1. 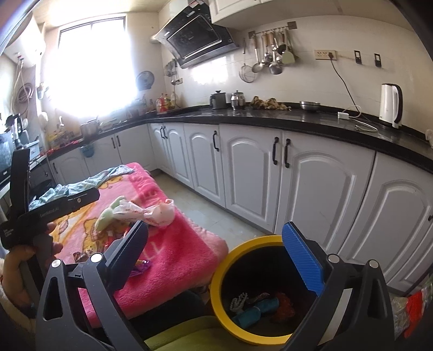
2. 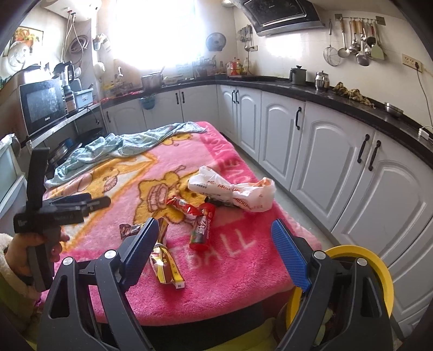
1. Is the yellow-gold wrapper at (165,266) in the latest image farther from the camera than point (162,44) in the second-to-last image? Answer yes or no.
No.
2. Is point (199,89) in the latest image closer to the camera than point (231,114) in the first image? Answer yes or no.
No.
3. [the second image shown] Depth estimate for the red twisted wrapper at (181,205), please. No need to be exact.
316 mm.
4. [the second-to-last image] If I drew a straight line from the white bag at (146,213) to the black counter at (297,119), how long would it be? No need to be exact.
629 mm.
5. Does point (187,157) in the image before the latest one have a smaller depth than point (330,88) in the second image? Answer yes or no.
No.
